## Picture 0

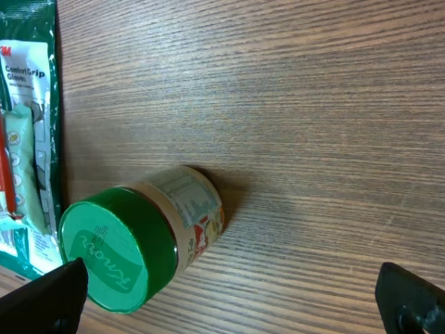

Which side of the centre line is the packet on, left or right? Left.
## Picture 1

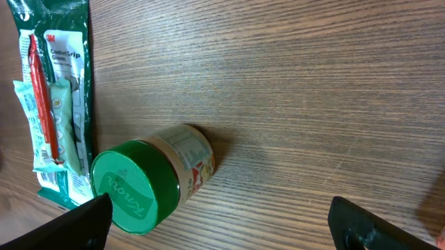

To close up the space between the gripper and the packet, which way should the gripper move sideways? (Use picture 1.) Left.
